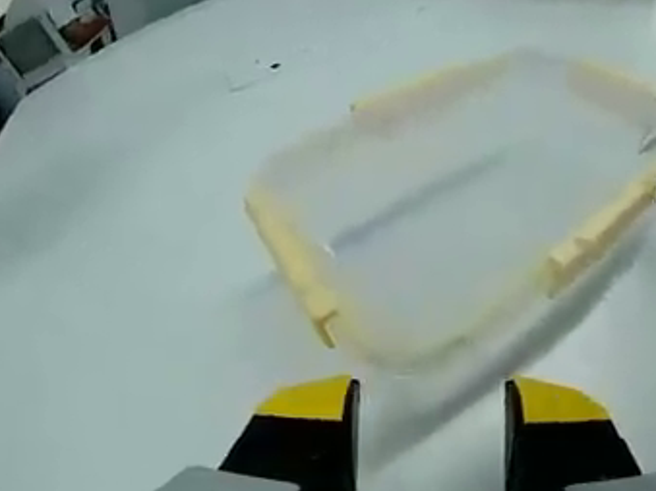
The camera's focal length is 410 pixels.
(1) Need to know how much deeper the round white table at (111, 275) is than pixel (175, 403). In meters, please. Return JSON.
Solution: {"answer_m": 0.070}
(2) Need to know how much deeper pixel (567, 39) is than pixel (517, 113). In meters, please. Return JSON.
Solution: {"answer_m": 0.070}
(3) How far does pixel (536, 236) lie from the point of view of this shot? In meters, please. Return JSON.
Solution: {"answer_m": 0.191}
